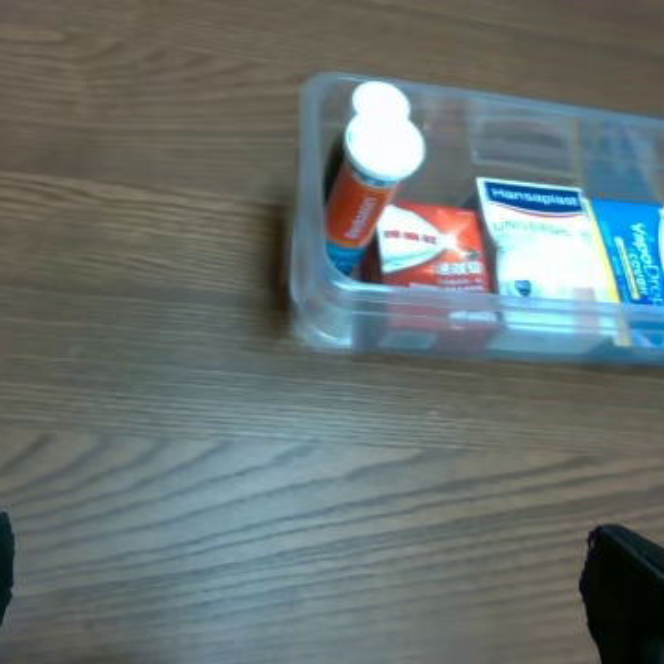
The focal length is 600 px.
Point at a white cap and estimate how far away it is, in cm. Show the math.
Position in the image: (373, 94)
Endpoints: (353, 96), (408, 101)
Apparent size = sqrt((408 - 353)^2 + (101 - 96)^2) = 55 px
True size ≈ 2.8 cm
Depth = focal length * true size / apparent size = 600 * 2.8 / 55 = 30.5 cm
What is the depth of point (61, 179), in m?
0.37
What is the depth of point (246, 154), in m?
0.41
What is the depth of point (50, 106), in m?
0.39
